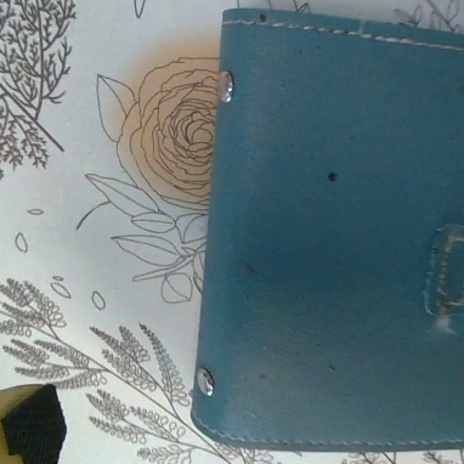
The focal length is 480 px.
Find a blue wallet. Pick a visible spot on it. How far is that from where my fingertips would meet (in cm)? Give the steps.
Where the fingertips would meet: at (295, 403), depth ≈ 9.3 cm
Blue wallet: at (371, 237), depth ≈ 11.1 cm
Forward = object depth − fingertip depth = 11.1 − 9.3 = 1.8 cm
Right of the fingertips ≈ 1.8 cm
Down from the fingertips ≈ -3.2 cm
Distance = √(forward² + right² + down²) = √(1.8² + 1.8² + (-3.2)²) = 4.1 cm
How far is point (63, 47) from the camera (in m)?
0.111
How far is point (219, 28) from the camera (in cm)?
11.1
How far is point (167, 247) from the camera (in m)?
0.126
